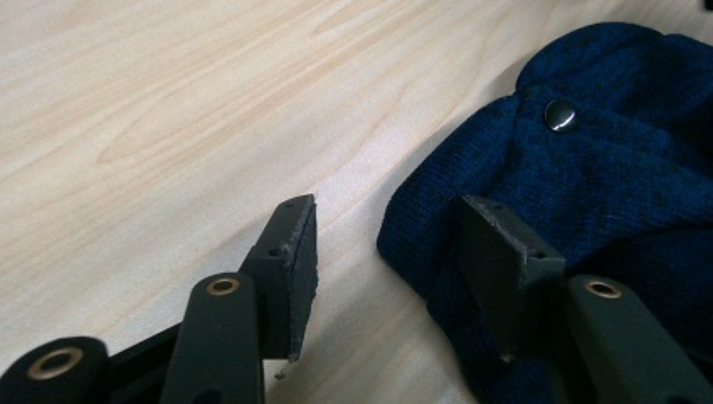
Let me know the depth of point 570,265. (Unit: cm) Just the number.
9
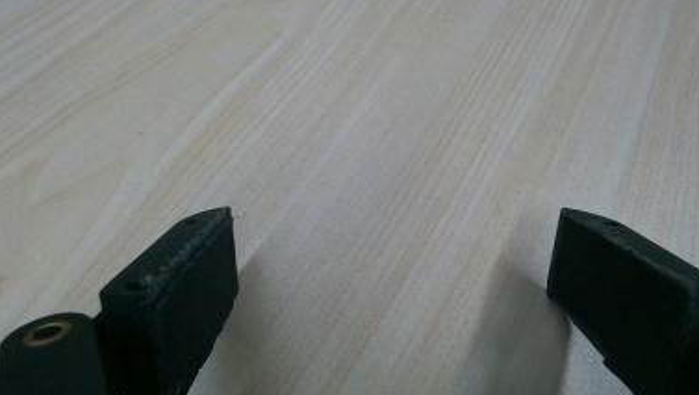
Let me know the depth of point 544,128. (Unit: cm) Just the number.
13
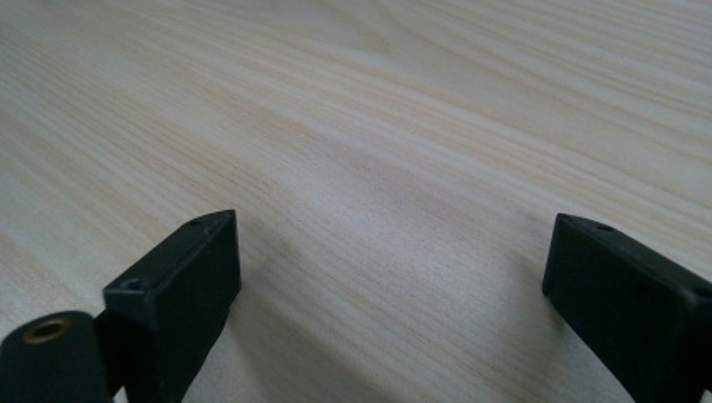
Let me know the depth of point 103,256. (Unit: cm) Just the number.
11
